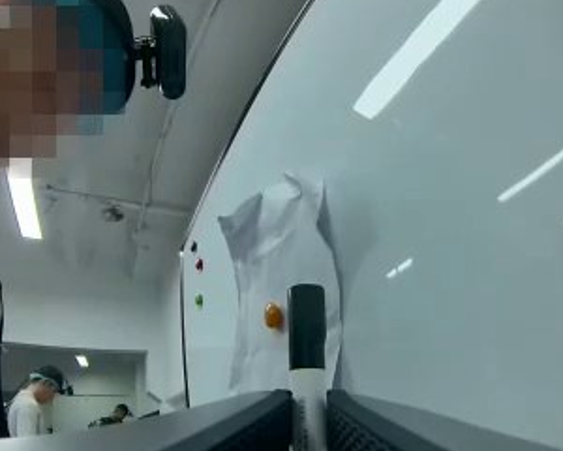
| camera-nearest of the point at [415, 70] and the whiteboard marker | the whiteboard marker |
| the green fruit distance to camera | not in this picture |
